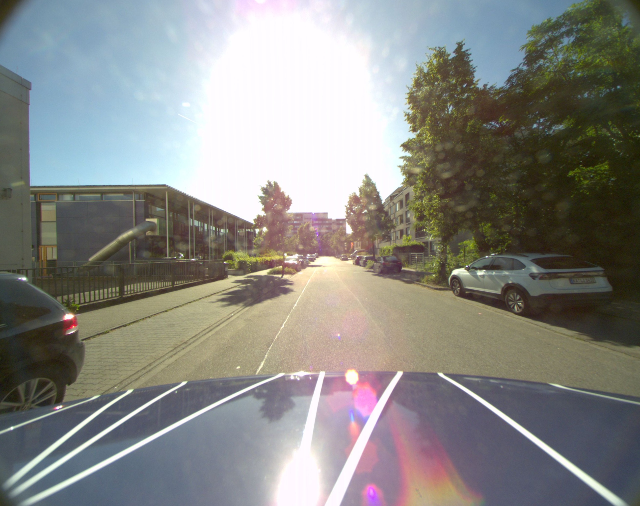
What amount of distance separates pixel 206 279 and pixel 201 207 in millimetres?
15060

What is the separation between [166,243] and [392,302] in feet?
71.4

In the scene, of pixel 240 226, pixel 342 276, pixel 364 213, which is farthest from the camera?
pixel 240 226

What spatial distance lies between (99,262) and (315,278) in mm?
14054

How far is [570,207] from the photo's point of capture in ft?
25.7

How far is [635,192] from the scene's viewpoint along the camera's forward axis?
5.99 metres

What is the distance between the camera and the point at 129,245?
1857 cm

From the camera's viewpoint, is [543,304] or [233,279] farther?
[233,279]

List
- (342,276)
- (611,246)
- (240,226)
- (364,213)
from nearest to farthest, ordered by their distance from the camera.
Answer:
(611,246) < (342,276) < (364,213) < (240,226)

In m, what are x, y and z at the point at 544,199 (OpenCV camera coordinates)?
(9.76, -2.33, 9.88)

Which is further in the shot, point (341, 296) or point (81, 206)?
point (81, 206)

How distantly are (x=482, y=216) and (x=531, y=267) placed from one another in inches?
160

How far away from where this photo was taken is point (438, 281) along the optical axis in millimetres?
10918

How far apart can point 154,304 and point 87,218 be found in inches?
690

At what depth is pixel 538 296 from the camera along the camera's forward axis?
5082 mm

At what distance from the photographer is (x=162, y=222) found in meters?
19.1

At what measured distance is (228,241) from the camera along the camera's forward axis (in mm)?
32143

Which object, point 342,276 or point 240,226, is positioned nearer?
point 342,276

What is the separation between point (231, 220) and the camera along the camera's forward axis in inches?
1339

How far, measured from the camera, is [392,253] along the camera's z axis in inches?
1103

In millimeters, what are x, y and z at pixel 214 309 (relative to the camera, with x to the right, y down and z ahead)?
(-3316, 1782, 7247)

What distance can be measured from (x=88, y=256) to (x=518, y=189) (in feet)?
95.4

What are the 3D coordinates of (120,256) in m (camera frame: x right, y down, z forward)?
(-15.97, 0.30, 18.59)
